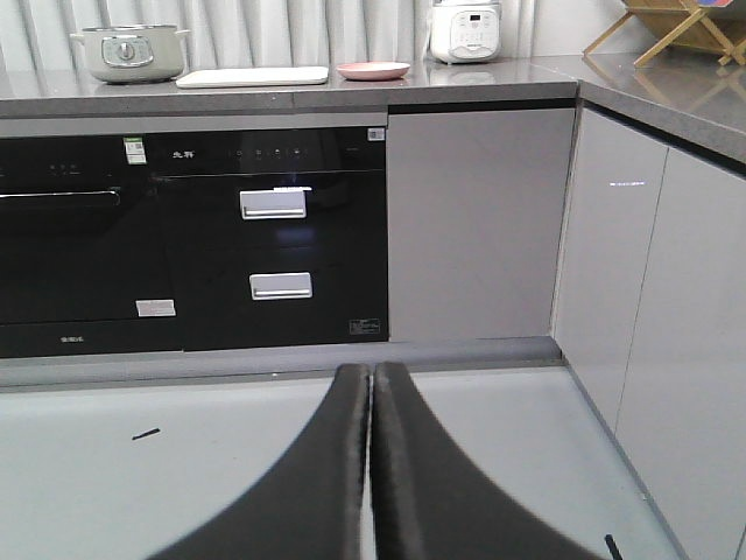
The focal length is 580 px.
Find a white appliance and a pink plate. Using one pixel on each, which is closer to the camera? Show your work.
White appliance: at (464, 35), depth ≈ 172.1 cm
Pink plate: at (356, 70), depth ≈ 155.1 cm
Depths: 155.1 < 172.1
Closer: pink plate
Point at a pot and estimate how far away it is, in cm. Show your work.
Location: (128, 53)
Edges: (129, 26), (131, 81)
Apparent span = √((131 - 129)² + (81 - 26)²) = 55 px
Real span ≈ 13.4 cm
Depth = focal length · real span / apparent span = 580 · 13.4 / 55 = 141.3 cm
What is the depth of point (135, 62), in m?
1.474
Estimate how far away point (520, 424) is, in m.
1.486
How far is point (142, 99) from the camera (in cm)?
135.4
